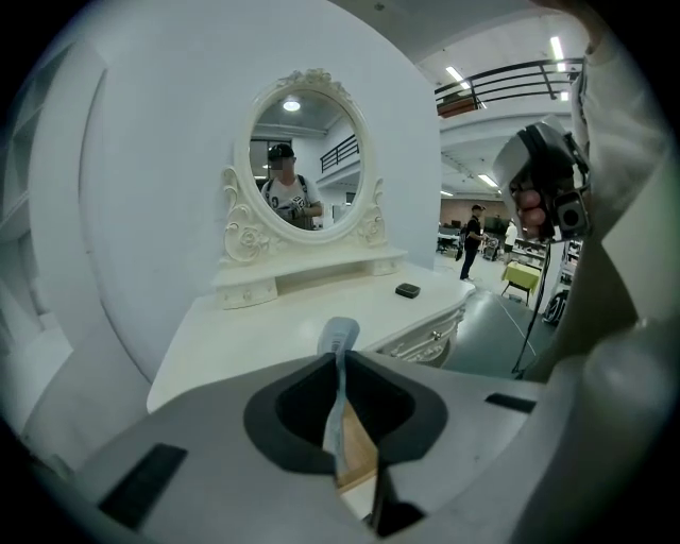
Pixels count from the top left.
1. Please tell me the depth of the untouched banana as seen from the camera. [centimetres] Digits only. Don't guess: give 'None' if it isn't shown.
None
2. Which one is farther, camera-wise: pixel (285, 349) or the compact? Don't guess: give 'None' if it isn't shown.
compact
3. Check which of pixel (409, 202) and pixel (362, 214) is farther from the camera.
pixel (409, 202)
